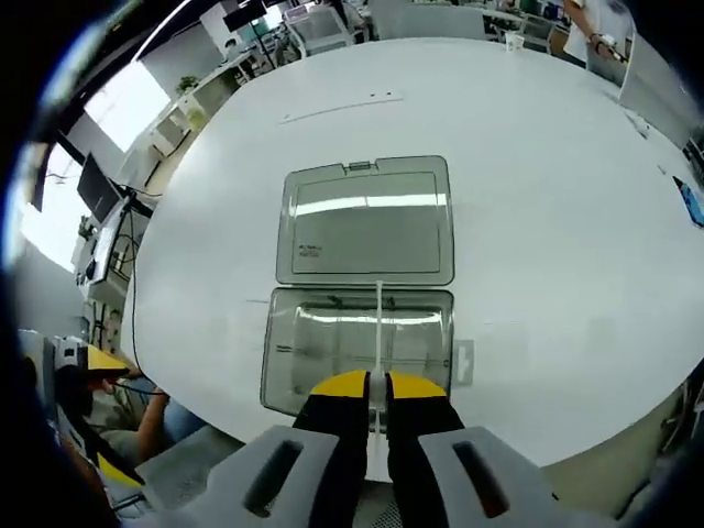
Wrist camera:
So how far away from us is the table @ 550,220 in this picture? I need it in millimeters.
216 millimeters
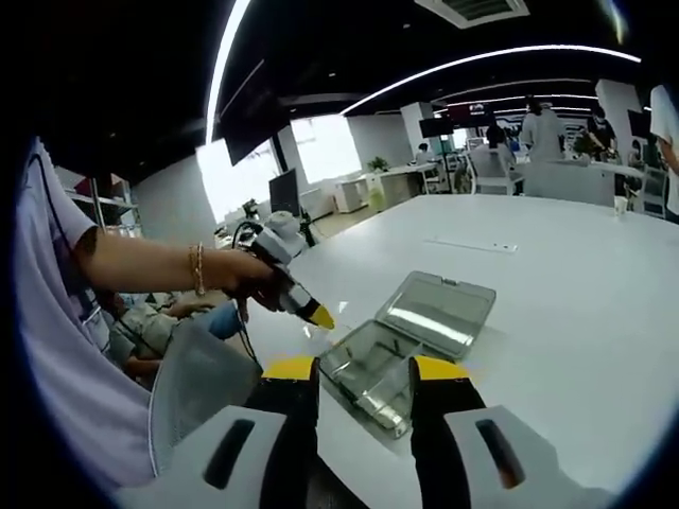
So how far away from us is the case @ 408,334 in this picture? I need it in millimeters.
309 millimeters
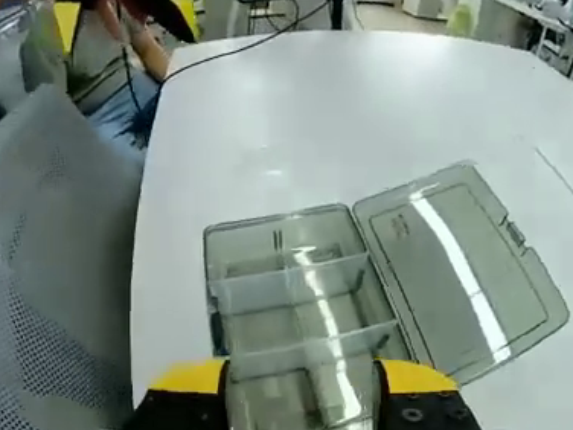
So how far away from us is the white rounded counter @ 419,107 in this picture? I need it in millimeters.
459 millimeters
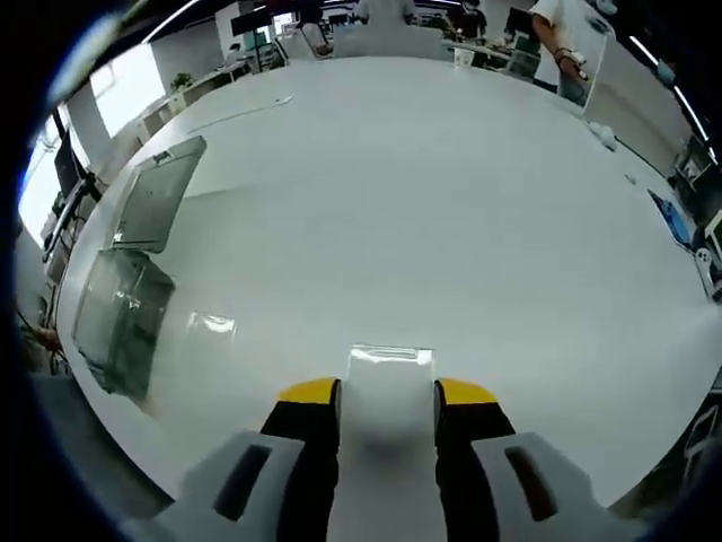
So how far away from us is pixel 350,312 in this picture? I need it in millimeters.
142 millimeters
